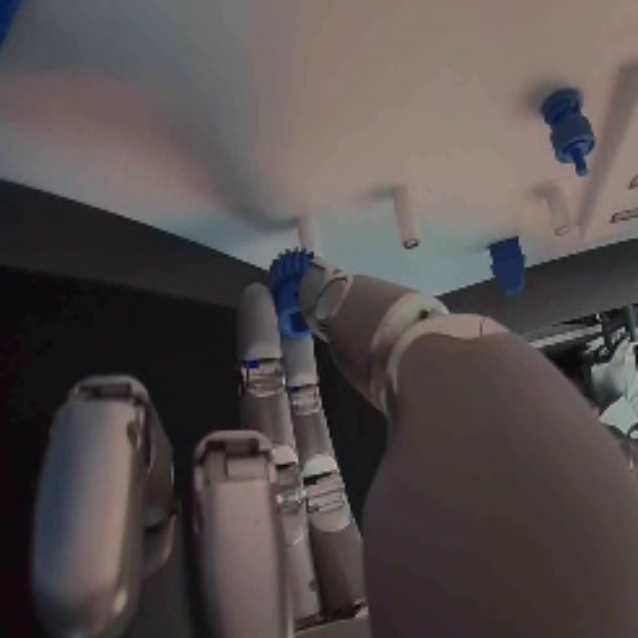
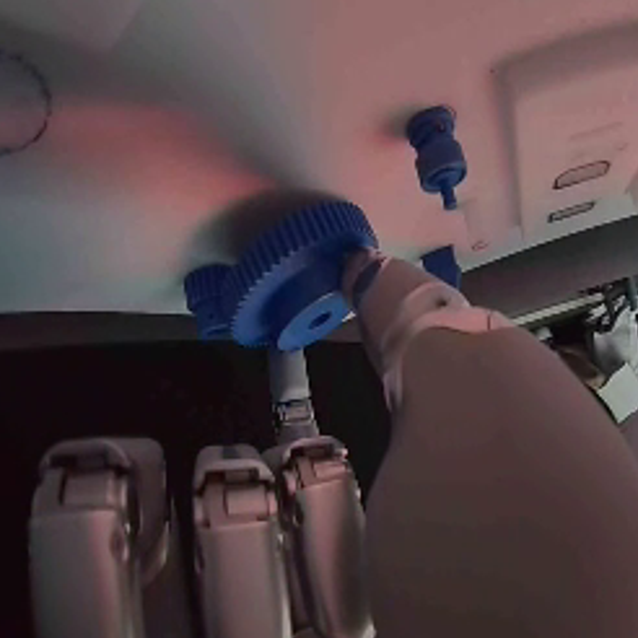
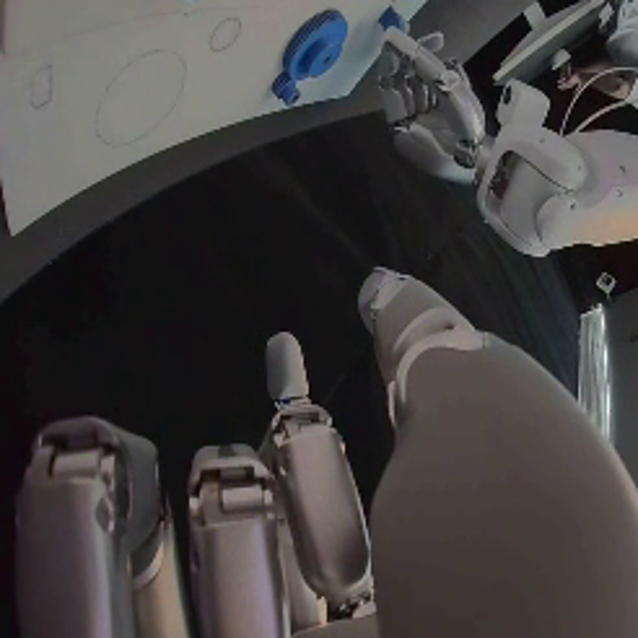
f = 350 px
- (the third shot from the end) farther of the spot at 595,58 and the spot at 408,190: The spot at 408,190.
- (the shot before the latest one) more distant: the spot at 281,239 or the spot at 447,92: The spot at 281,239.
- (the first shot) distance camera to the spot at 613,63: 3.0 inches.
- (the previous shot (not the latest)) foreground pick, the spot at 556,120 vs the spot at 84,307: The spot at 556,120.
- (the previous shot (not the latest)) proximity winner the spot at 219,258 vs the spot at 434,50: The spot at 434,50.
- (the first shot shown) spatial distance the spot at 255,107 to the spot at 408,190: 2.9 inches.
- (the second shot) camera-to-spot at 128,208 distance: 3.9 inches.
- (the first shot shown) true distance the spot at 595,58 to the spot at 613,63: 0.3 inches.
